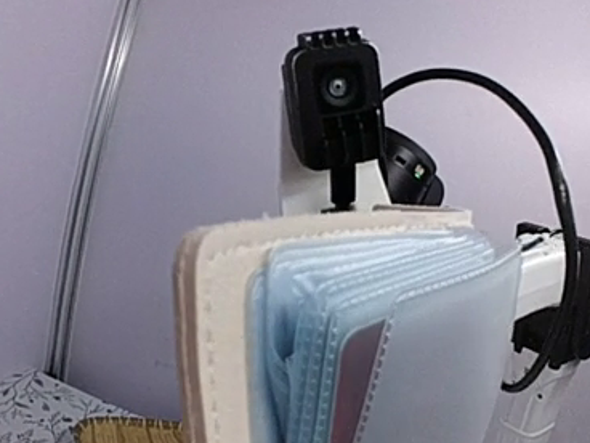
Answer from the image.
Camera-to-spot at pixel (480,55) range in millimeters?
Answer: 781 millimetres
With the spot at pixel (547,251) as zero, what's the depth of the spot at pixel (212,162) in millimeters?
Answer: 453 millimetres
Distance to the spot at pixel (537,334) exceeds distance to the spot at pixel (294,371) by how much in millimeters?
Answer: 394 millimetres
For the spot at pixel (337,21) and the spot at pixel (541,390), whose distance to the camera is larger?
Answer: the spot at pixel (337,21)
